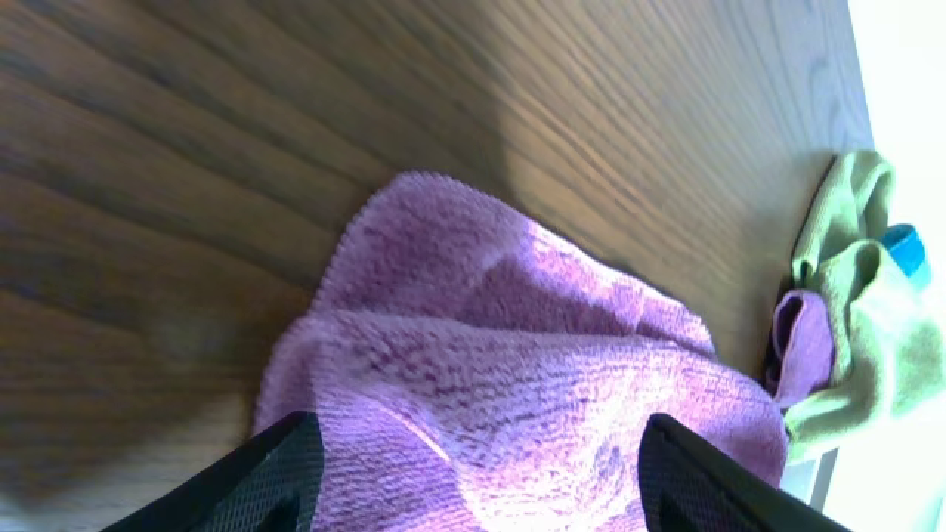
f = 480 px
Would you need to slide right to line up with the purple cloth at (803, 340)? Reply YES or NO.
YES.
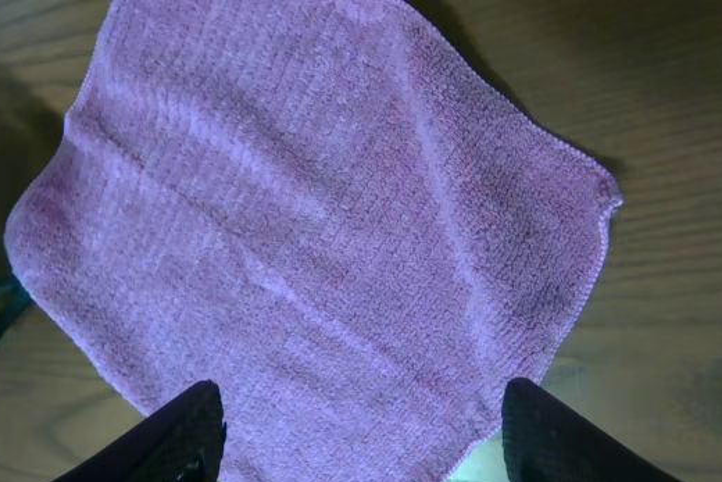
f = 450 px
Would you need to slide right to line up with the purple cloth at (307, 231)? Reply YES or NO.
NO.
